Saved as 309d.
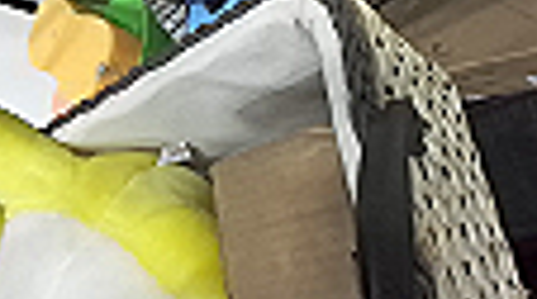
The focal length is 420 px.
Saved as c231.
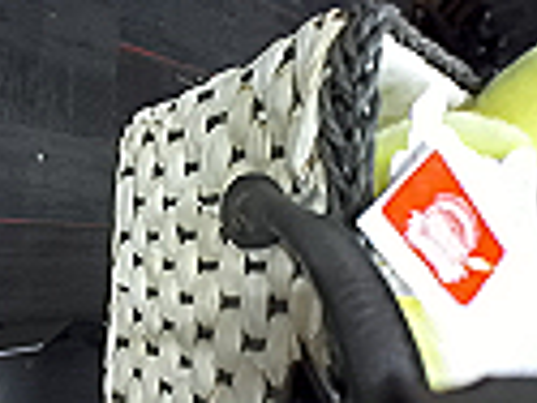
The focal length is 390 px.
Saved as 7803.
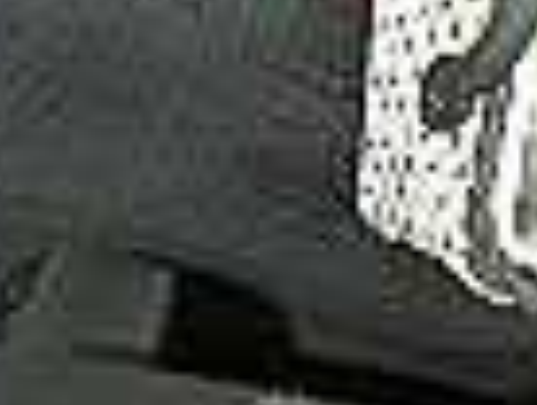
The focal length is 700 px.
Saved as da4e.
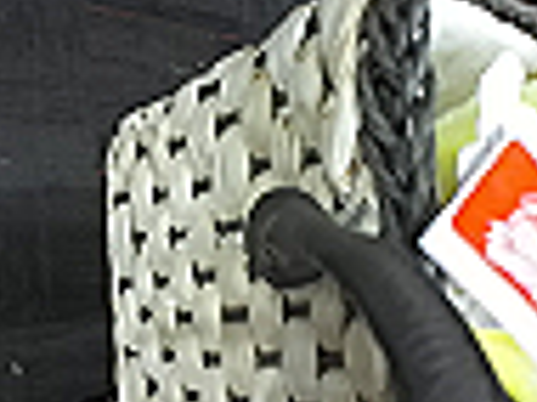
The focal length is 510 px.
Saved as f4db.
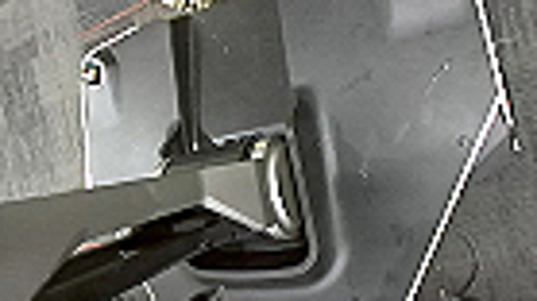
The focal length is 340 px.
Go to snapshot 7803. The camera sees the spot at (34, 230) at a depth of 38.2 cm.
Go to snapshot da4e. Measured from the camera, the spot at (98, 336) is 84.8 cm away.
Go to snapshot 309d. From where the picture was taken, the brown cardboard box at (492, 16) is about 51.3 cm away.
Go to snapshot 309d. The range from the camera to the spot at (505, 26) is 49.8 cm.
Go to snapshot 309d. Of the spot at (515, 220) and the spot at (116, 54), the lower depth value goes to the spot at (116, 54).
